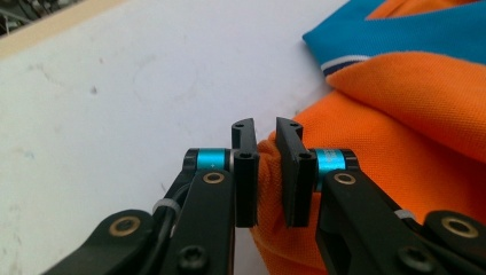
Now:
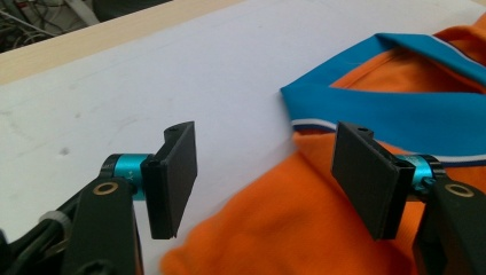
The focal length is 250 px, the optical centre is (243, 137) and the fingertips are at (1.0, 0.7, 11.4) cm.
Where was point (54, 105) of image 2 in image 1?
[79, 56]
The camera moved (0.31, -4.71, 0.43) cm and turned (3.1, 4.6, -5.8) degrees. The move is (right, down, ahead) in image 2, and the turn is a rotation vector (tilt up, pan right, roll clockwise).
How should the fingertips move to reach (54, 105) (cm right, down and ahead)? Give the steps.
Same point in image 1: (79, 56)
Lens distortion: small
With the camera's turn undone = (79, 56) rotated by (-3.1, -4.6, 5.8) degrees = (61, 49)
Disparity in y = 49 - 105 = -56 px
Pixels from centre = 49 - 137 = -88 px
Depth = (focal length * move down - pixels from centre * move ahead) / disparity = (250 * (-4.71) - (-88) * 0.43) / (-56) = (-1177.5 - (-37.84)) / (-56) = -1139.66 / (-56) = 20.4 cm
Right of the camera ~ -15.6 cm
Down from the camera ~ -2.6 cm
From the fingertips = (right, down, depth) - fingertips = (-15.6, -2.6, 20.4) - (1.0, 0.7, 11.4) = (-16.6, -3.3, 9.0) cm
Is that point where the fingertips would close? no
